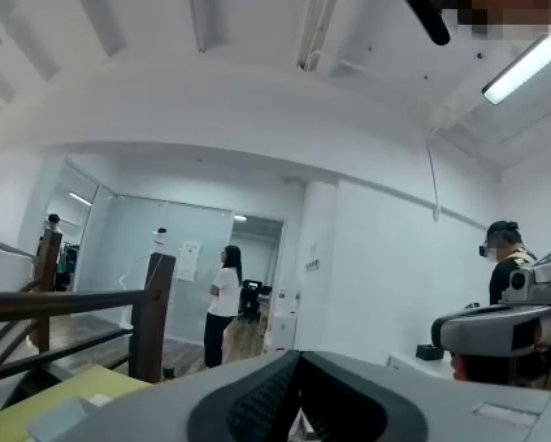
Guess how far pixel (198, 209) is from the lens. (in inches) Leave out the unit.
135
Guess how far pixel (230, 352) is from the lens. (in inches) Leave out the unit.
104
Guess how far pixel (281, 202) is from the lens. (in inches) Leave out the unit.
141
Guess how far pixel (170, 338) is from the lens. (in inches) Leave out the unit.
108
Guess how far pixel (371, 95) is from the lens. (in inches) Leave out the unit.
75
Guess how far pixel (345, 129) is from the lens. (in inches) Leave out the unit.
68
